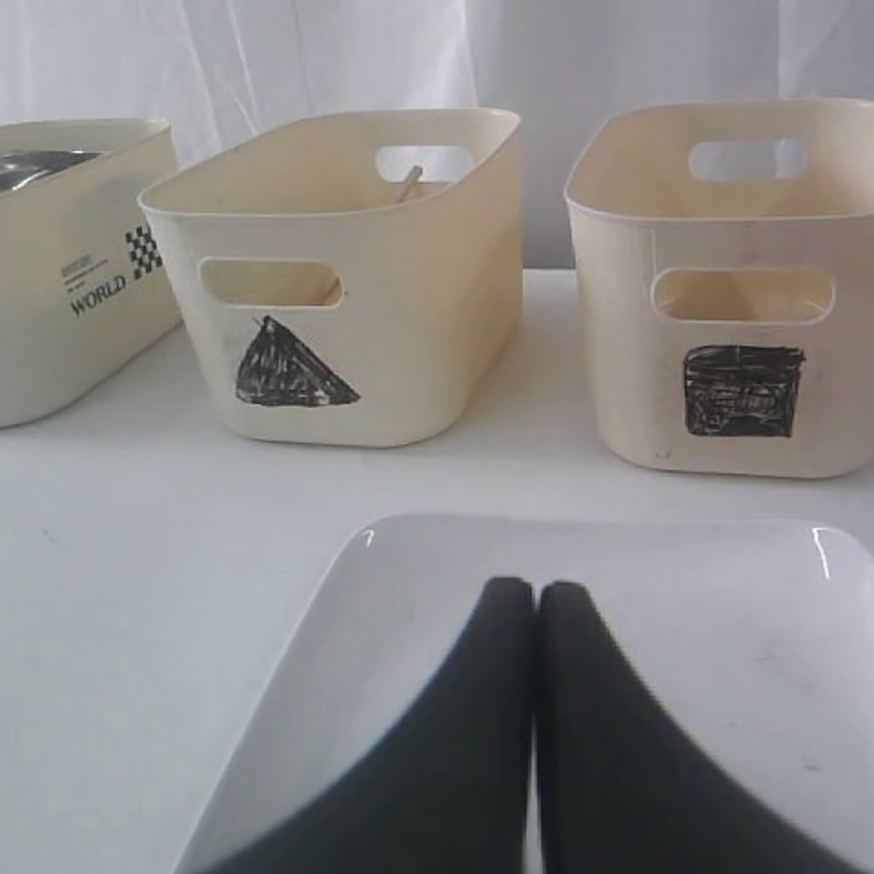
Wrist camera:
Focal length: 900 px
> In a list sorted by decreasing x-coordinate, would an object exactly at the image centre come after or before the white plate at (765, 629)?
After.
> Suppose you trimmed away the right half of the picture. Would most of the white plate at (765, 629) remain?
No.
